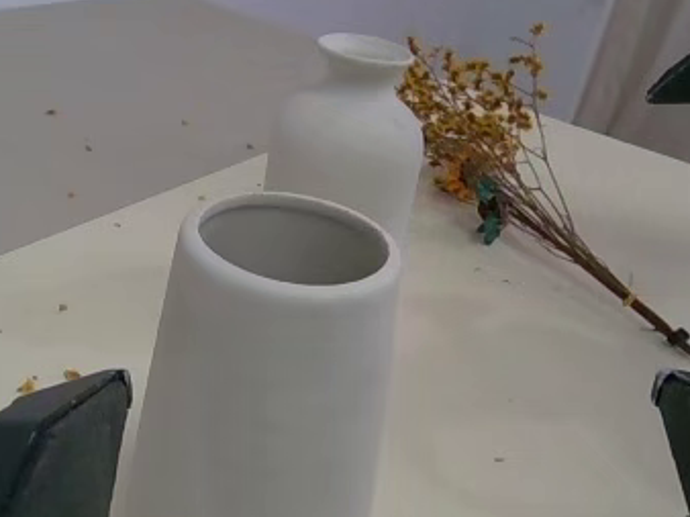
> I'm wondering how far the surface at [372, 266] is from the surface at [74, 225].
around 30.9 cm
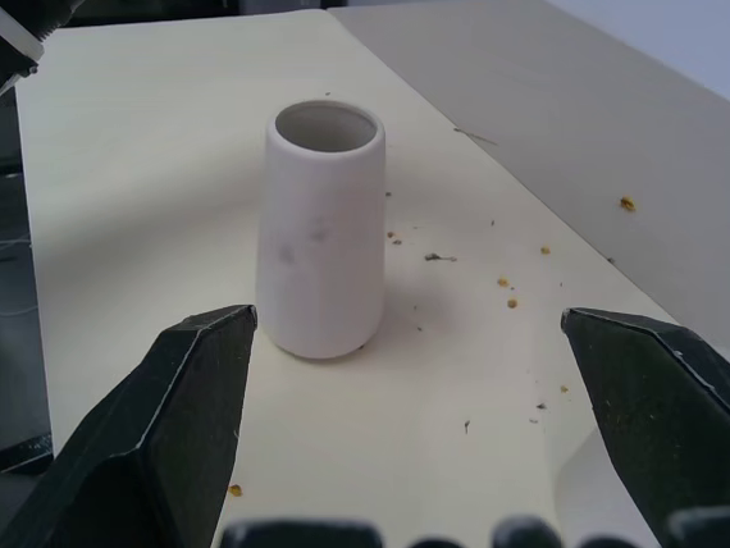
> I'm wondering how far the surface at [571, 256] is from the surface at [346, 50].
around 40.5 cm
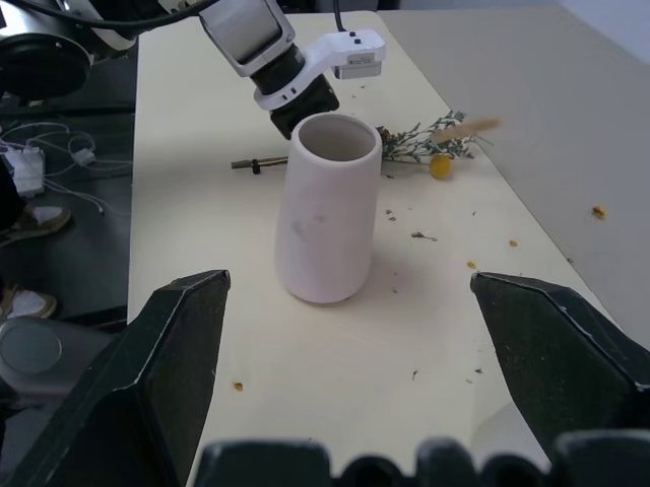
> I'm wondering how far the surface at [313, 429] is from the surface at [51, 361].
around 29.6 cm
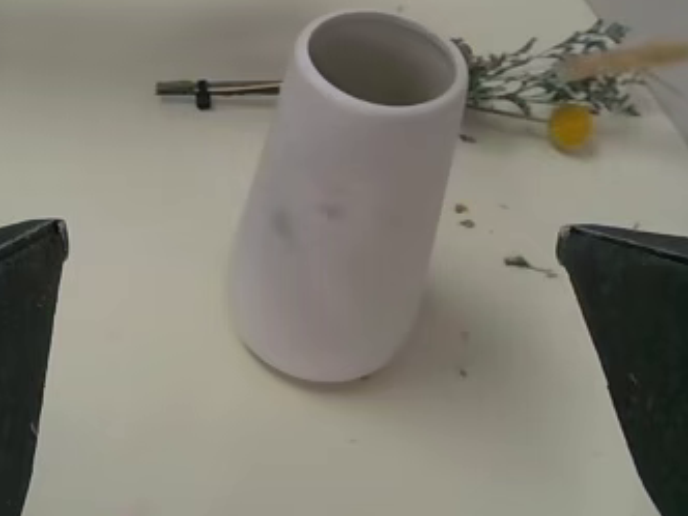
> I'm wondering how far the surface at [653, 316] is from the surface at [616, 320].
around 0.8 cm
